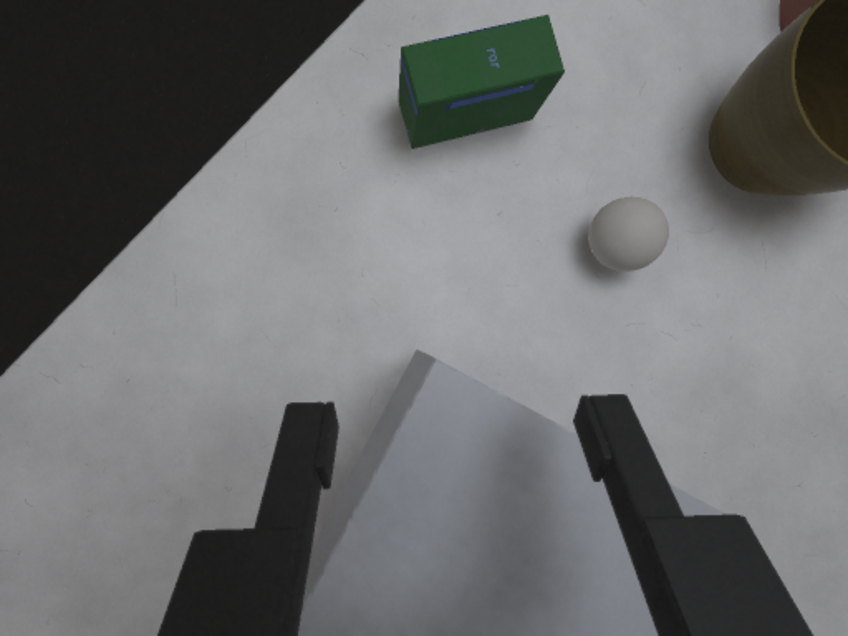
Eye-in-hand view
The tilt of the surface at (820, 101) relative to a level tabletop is 70 deg.
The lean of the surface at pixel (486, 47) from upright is 90 deg.
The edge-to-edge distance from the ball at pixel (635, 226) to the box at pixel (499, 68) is 6.4 centimeters.
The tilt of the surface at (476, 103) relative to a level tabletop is 90 deg.
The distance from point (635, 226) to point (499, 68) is 10.1 centimeters.
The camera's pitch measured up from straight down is 5 deg.
